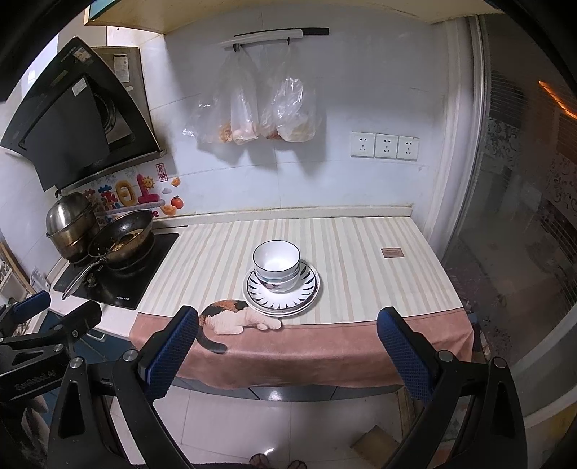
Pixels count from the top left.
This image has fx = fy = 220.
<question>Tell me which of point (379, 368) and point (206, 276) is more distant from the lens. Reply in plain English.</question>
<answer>Point (206, 276), it's more distant.</answer>
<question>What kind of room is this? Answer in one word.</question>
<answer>Kitchen</answer>
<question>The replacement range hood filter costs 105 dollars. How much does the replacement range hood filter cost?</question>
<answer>105 dollars</answer>
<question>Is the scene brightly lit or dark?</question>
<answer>It is brightly lit overall.</answer>
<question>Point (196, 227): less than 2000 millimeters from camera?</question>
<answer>Yes.</answer>
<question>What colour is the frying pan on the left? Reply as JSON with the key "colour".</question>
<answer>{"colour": "black"}</answer>
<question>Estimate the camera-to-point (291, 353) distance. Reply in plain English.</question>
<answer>Approximately 460 millimeters.</answer>
